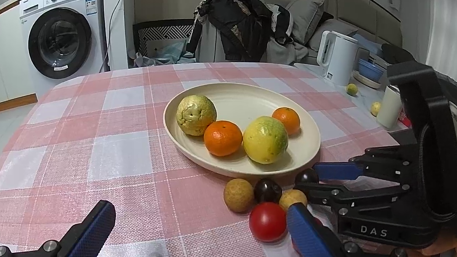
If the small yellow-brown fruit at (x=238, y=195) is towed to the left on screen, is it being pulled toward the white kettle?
No
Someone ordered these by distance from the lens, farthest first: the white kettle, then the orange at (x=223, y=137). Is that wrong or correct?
Correct
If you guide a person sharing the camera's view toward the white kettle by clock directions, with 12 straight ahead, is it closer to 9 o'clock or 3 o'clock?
3 o'clock
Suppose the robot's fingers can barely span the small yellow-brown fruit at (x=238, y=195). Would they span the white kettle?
No
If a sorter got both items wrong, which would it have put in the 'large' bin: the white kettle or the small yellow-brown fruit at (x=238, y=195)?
The small yellow-brown fruit
